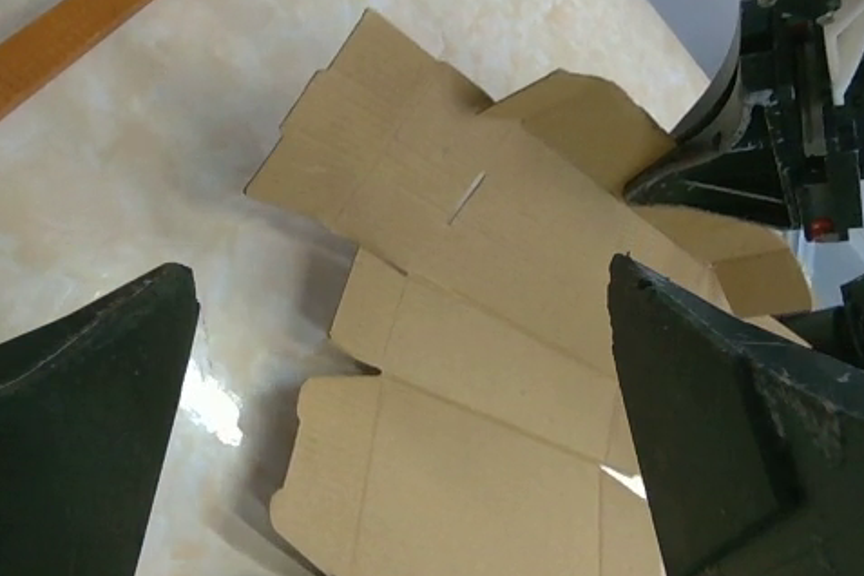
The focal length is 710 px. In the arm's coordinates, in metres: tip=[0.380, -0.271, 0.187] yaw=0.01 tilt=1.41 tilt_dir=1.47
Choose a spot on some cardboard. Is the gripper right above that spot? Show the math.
Cardboard: at (450, 489)
Going straight down, the gripper lands at: (150, 411)
Gap right in the picture ≈ 0.152 m
Gap up in the picture ≈ -0.018 m
Picture right, in the arm's axes = (cos(yaw), sin(yaw)) = (cos(0.01), sin(0.01)) = (1.000, 0.010)
Picture up, in the arm's axes = (-sin(yaw), cos(yaw)) = (-0.010, 1.000)
Move = gap right × picture right + gap up × picture up = 0.152 × (1.000, 0.010) + (-0.018) × (-0.010, 1.000) = (0.152, -0.016) m
Goal = tip + move = (0.380, -0.271) + (0.152, -0.016) = (0.532, -0.287) m
Length of the move = √(0.152² + (-0.016)²) = 0.153 m
Lined up (within 0.02 m)? 0.153 ≥ 0.02, so no
